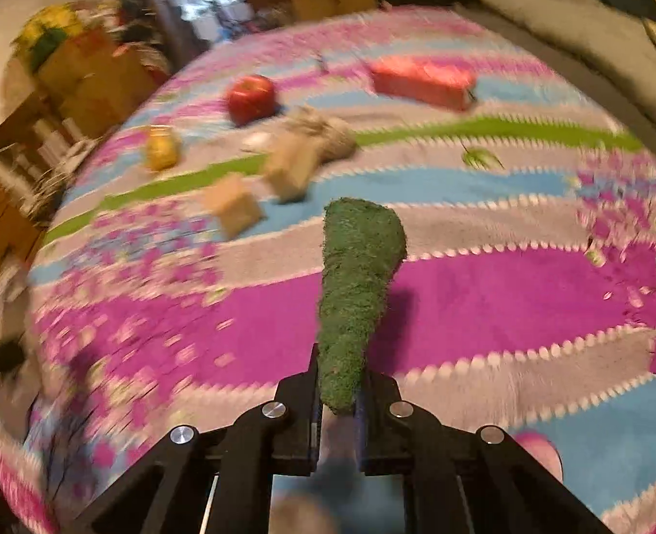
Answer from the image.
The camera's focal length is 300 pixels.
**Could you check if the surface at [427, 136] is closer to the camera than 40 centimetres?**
yes

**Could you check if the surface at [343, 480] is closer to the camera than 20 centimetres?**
yes

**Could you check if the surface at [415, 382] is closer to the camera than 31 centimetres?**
yes

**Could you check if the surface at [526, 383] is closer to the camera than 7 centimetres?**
no

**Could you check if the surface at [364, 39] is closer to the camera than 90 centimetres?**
yes

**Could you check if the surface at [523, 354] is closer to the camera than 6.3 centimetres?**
no

